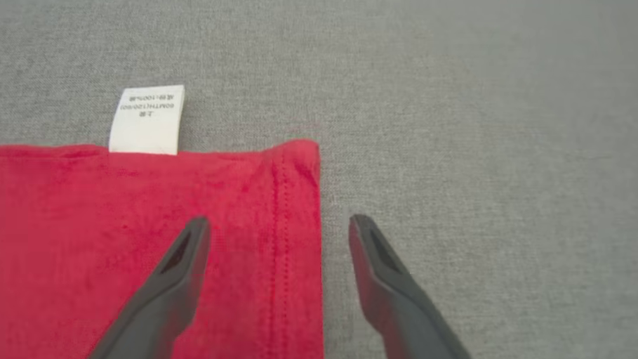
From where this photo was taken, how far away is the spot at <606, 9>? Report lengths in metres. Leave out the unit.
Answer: 0.209
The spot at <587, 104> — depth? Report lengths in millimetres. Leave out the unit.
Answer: 172
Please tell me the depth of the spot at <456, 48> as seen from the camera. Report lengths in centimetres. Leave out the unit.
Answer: 18.1
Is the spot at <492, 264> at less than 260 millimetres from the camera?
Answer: yes
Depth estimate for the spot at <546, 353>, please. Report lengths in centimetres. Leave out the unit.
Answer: 12.1
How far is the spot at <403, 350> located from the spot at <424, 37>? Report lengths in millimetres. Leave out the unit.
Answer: 159
